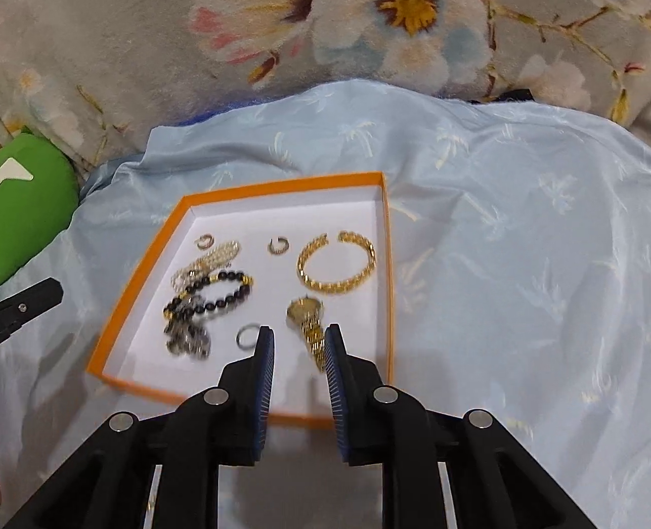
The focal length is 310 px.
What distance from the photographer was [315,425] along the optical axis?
159 mm

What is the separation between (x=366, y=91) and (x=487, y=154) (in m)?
0.152

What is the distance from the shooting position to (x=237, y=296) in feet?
0.741

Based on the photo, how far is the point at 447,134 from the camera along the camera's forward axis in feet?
0.886

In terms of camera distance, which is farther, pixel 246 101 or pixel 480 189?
pixel 246 101

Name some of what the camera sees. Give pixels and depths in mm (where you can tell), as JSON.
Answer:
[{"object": "gold chain bangle", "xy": [337, 262]}, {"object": "green cushion", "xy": [8, 211]}, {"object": "black bead bracelet", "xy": [216, 297]}, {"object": "silver ring", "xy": [249, 336]}, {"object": "white floor", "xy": [248, 229], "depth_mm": 290}, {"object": "gold watch", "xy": [309, 322], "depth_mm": 200}]

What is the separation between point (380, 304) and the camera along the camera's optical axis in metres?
0.209

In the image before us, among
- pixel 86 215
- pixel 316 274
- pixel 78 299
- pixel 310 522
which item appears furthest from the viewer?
pixel 86 215

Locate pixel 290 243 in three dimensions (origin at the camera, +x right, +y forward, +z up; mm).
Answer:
(-30, 267, 18)

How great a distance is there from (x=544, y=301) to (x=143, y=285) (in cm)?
31.7

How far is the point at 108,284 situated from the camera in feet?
0.895

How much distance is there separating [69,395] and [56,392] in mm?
21

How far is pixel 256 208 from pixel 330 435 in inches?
8.80

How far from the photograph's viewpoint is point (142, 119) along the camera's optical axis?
38.7 cm

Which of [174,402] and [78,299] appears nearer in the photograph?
[174,402]

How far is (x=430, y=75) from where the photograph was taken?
0.326 metres

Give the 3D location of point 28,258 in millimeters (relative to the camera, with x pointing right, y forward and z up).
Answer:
(-507, 357, 8)

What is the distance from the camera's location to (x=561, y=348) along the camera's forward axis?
0.154 meters
